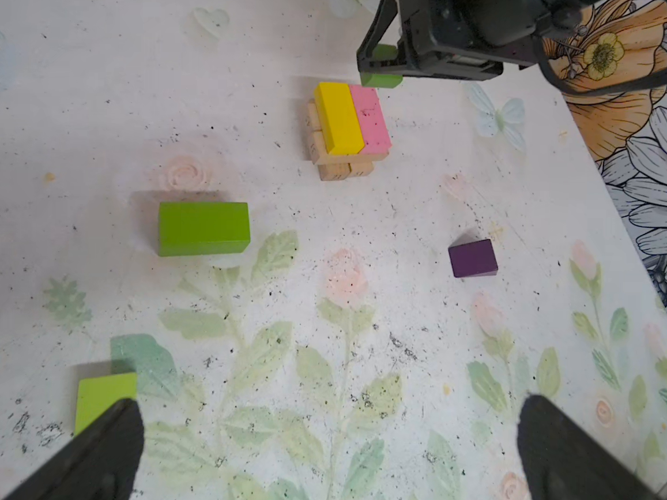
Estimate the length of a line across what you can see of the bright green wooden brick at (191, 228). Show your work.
Physical size ≈ 6.0 cm
Edge pixels: (159, 229), (250, 228)
Apparent size = √((250 − 159)² + (229 − 228)²) = 91 px
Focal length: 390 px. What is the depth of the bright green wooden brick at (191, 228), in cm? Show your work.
Depth = focal length × physical size ÷ apparent size = 390 × 6.0 ÷ 91 = 25.7 cm
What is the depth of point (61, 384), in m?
0.233
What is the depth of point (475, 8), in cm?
21.0
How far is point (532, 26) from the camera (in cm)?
20.0
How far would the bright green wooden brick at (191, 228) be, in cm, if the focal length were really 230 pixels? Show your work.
Depth = focal length × physical size ÷ apparent size = 230 × 6.0 ÷ 91 = 15.2 cm
